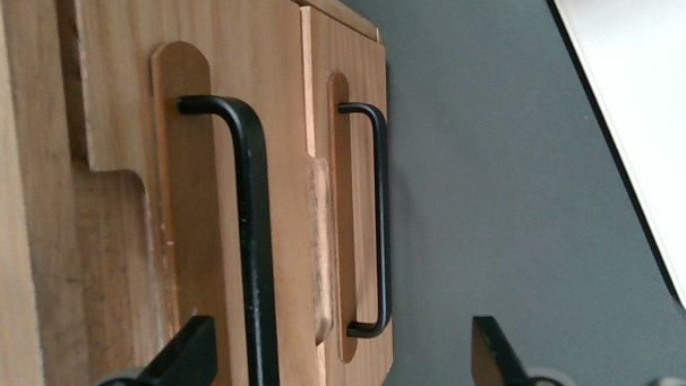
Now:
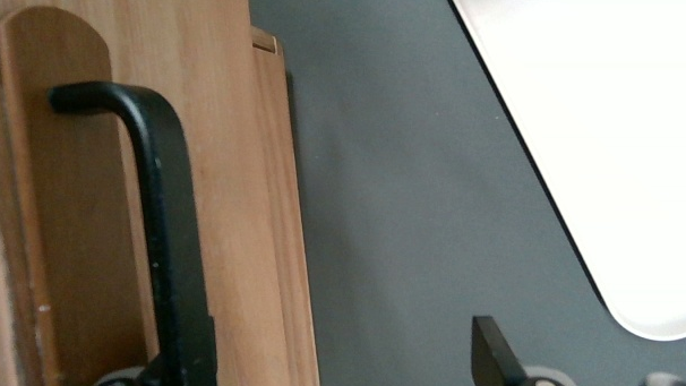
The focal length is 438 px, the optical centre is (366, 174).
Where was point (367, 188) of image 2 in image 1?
[453, 174]
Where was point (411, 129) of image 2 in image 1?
[501, 123]
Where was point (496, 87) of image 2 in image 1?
[588, 89]
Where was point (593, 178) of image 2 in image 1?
[676, 179]
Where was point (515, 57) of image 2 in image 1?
[610, 61]
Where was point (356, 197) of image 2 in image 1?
[441, 182]
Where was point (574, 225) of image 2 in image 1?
[652, 222]
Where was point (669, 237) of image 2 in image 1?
out of view
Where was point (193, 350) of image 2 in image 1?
on the gripper
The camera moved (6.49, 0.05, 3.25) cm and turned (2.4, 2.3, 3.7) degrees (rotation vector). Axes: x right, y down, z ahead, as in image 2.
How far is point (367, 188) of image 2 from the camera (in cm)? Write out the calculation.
Same point in image 1: (453, 174)
Lens distortion: small
Corrected for the turn = (453, 174) rotated by (-2.4, -2.3, -3.7) degrees = (435, 187)
Parallax in x = 435 - 367 = 68 px
Pixels from centre = 435 - 366 = 69 px
Depth = (focal length * move right - pixels from centre * move ahead) / parallax = (438 * 6.49 - 69 * 3.25) / 68 = (2842.62 - 224.25) / 68 = 2618.37 / 68 = 38.5 cm
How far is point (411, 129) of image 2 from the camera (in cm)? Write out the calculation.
Same point in image 1: (501, 123)
Lens distortion: small
Corrected for the turn = (501, 123) rotated by (-2.4, -2.3, -3.7) degrees = (479, 134)
Parallax in x = 479 - 411 = 68 px
Pixels from centre = 479 - 366 = 113 px
Depth = (focal length * move right - pixels from centre * move ahead) / parallax = (438 * 6.49 - 113 * 3.25) / 68 = (2842.62 - 367.25) / 68 = 2475.37 / 68 = 36.4 cm
